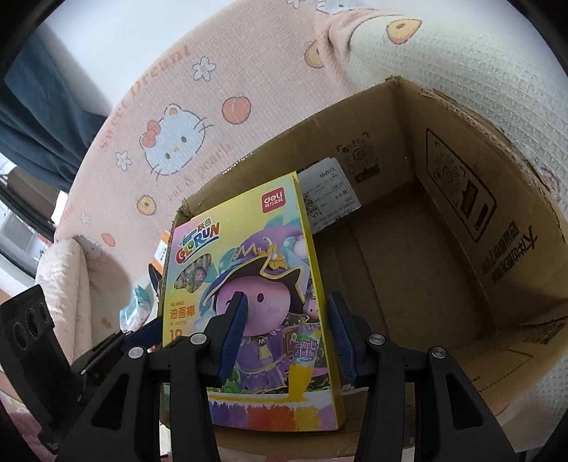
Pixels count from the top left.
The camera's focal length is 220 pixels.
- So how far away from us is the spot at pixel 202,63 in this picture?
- 32.4cm
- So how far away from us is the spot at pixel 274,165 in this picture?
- 21.8cm
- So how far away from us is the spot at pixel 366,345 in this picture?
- 7.3cm
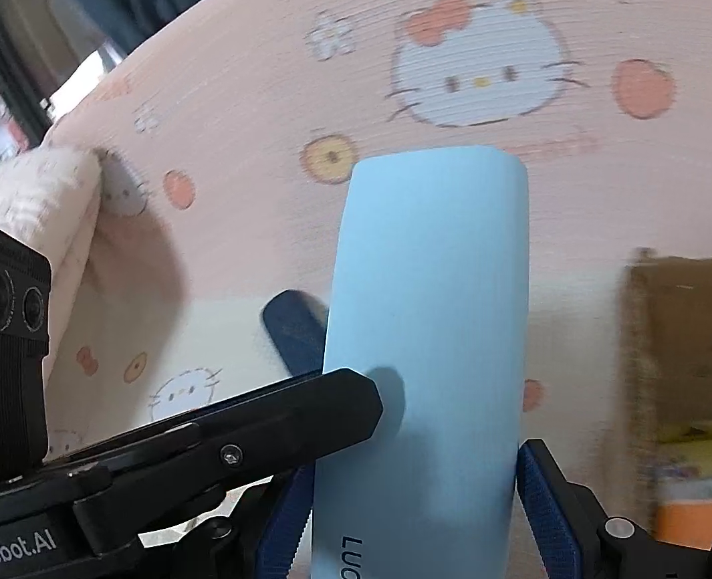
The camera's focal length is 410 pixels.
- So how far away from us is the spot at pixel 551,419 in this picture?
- 31.0cm
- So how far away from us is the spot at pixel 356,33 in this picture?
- 37.8cm
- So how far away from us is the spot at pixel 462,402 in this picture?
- 9.5cm
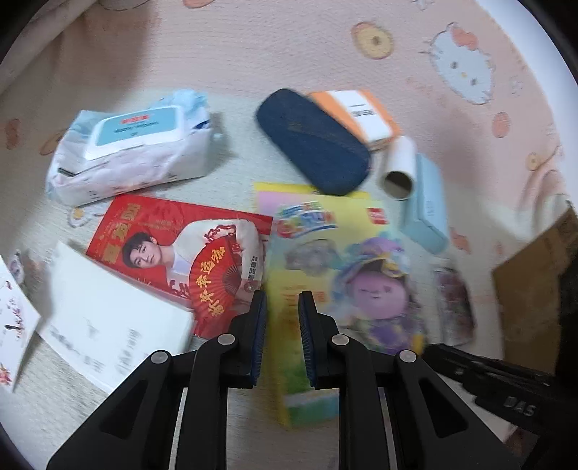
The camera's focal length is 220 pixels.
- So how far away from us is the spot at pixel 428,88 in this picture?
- 23.5cm
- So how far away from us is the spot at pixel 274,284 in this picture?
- 14.9cm
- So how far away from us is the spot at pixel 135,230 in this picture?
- 14.2cm
